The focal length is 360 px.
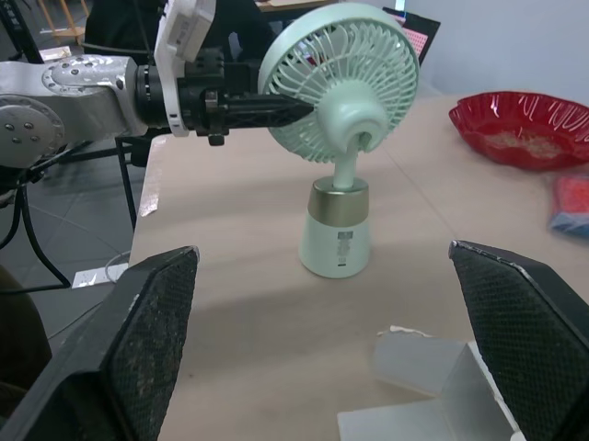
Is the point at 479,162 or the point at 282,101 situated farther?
the point at 479,162

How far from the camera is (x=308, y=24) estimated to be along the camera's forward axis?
278 mm

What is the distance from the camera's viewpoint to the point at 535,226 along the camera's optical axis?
0.437 meters

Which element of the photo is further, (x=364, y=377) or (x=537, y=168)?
(x=537, y=168)

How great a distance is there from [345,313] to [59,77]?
0.306 metres

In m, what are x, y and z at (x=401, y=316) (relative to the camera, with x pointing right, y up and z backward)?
(0.101, -0.089, -0.346)

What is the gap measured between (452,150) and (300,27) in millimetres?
388

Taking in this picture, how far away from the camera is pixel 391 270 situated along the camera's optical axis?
0.392 metres

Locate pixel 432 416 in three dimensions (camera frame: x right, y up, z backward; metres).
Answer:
(0.104, -0.148, -0.276)

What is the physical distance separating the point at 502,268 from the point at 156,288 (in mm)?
73

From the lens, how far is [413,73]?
0.321 metres

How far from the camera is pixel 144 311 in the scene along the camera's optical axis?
0.067m

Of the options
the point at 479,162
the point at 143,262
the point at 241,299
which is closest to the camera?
the point at 143,262

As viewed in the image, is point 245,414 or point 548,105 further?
point 548,105

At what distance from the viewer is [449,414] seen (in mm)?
276

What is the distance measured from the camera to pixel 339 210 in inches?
13.67

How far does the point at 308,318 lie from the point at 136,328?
0.299 m

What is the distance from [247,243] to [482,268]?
1.195 ft

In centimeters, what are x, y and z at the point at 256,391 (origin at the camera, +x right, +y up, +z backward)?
(-3.2, -13.8, -29.7)

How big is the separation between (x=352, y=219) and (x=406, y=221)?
127 millimetres

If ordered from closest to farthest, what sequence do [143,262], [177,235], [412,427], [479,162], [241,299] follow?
[143,262] → [412,427] → [241,299] → [177,235] → [479,162]

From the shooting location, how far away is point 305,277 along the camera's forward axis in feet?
1.280

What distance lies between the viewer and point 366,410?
28.2cm
